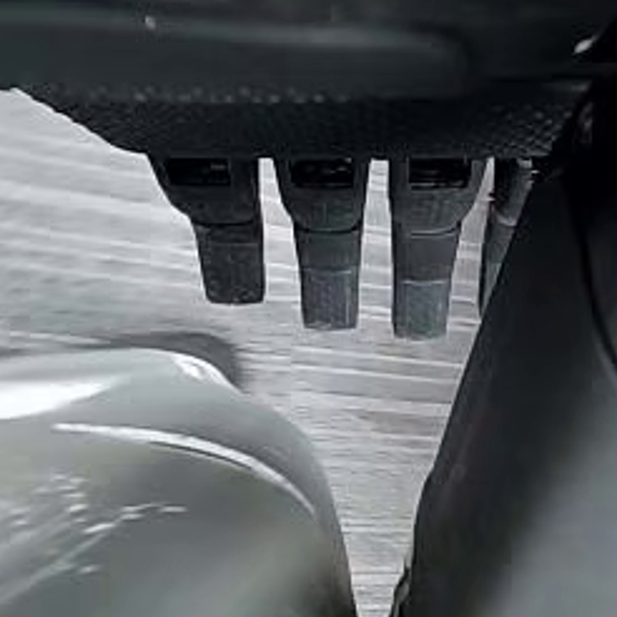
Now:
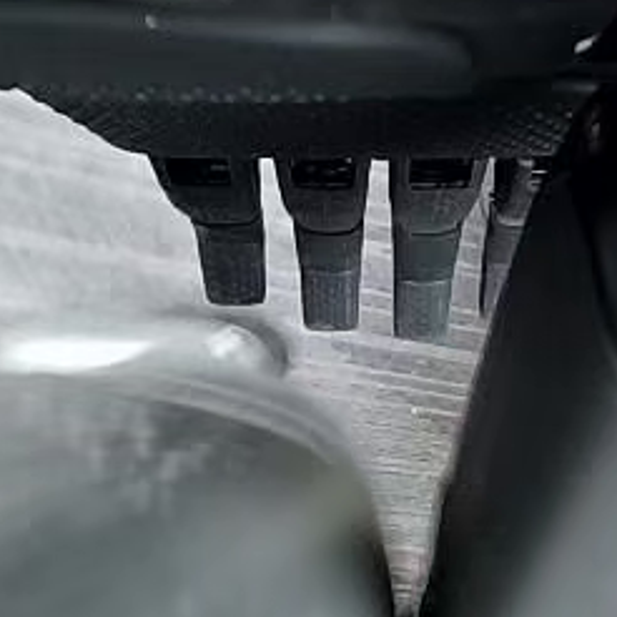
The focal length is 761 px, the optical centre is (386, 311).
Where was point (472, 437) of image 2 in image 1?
on the gripper
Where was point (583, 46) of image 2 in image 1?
on the gripper
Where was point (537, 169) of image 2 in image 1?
on the gripper
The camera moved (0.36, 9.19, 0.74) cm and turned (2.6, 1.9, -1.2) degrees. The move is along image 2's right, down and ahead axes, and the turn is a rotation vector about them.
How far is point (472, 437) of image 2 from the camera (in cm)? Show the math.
In image 1: it moves with the camera, so can't triangulate
Estimated depth ~ 9.2 cm
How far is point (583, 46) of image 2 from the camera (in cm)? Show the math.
In image 1: it moves with the camera, so can't triangulate
Estimated depth ~ 6.5 cm
